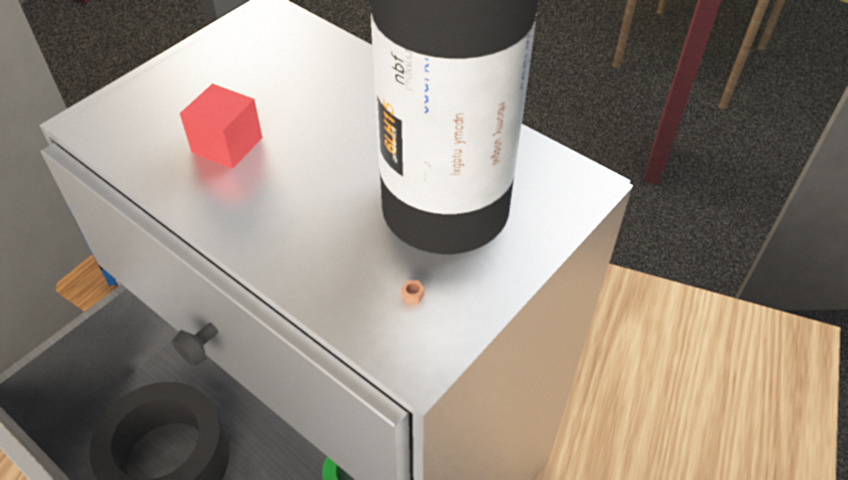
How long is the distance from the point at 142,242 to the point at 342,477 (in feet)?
0.984

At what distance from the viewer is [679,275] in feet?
6.930

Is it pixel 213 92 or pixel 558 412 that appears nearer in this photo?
pixel 213 92

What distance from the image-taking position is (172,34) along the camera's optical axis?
2794 millimetres

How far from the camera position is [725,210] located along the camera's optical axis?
2.265 meters

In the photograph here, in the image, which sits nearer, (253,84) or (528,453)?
(253,84)

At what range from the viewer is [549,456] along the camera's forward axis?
34.72 inches

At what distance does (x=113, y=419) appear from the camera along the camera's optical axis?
2.301ft

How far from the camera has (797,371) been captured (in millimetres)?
976

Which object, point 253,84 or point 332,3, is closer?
point 253,84

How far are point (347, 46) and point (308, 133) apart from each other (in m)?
0.109

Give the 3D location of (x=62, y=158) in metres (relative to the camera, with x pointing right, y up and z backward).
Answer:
(-0.267, 0.060, -0.576)

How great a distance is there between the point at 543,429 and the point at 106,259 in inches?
16.98

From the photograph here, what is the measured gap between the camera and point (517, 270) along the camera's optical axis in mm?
500

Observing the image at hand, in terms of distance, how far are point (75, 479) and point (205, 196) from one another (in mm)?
348

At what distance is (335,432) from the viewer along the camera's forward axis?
52.3 centimetres

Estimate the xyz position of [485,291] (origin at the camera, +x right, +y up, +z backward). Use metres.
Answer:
(0.038, -0.032, -0.489)
